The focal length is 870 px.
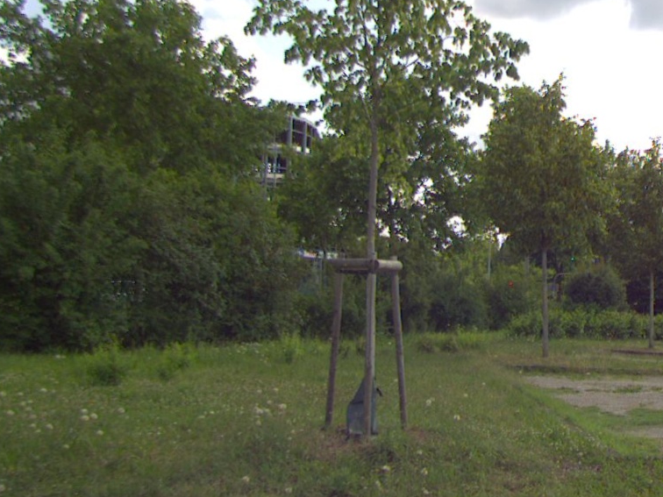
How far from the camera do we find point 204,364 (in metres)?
13.9

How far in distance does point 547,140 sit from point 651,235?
735 cm

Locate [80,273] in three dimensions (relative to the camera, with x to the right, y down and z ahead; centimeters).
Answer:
(-436, 47, 1685)

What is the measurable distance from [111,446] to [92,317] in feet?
35.9

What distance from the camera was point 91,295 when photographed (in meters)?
17.4

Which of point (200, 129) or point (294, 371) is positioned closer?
point (294, 371)

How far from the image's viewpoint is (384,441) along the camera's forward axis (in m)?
6.34

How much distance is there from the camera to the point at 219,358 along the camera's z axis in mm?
14524

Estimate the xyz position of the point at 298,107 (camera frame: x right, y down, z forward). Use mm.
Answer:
(-238, -1136, 7640)

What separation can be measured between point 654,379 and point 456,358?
377 cm

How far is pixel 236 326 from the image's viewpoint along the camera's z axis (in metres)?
20.4

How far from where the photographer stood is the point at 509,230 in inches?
728

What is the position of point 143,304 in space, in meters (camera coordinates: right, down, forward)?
(-3.73, 1.14, 19.04)

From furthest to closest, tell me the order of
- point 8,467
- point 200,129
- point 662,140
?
point 200,129 > point 662,140 > point 8,467

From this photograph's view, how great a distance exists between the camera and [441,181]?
128ft

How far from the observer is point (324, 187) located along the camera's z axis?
39.3m

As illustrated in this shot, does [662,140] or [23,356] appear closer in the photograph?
[23,356]

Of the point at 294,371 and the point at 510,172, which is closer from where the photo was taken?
the point at 294,371

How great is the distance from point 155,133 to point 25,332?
11.4 metres

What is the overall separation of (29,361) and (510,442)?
9725 mm

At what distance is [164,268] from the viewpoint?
60.2 ft

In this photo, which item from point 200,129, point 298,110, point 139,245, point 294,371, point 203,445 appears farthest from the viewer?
point 200,129

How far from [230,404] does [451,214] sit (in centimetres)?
3216
